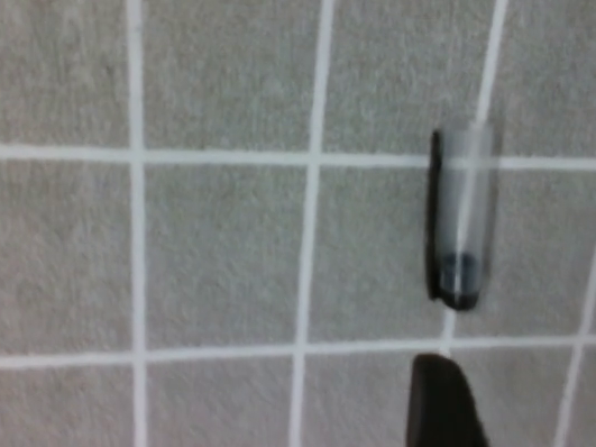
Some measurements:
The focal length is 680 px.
<question>how far away is the point at (460,217) from the camera in this shot
(Unit: centimetres)</question>
<answer>16.8 cm</answer>
<question>distance camera the surface at (121,395)
(Unit: centimetres)</question>
<answer>16.2 cm</answer>
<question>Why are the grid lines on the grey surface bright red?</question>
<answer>The grid lines are not red; they are white.</answer>
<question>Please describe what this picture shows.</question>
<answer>The picture shows a blurry, see-through cylindrical object with a dark end and a dark strip along its side, on a grey surface with a white grid, with a dark shape protruding from the bottom edge.</answer>
<question>what's the real distance the point at (460,217) to the surface at (121,395)
(Unit: centimetres)</question>
<answer>9.2 cm</answer>
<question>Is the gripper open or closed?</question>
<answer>This cannot be determined with confidence, as only one dark shape that may be part of the gripper is visible at the bottom edge.</answer>
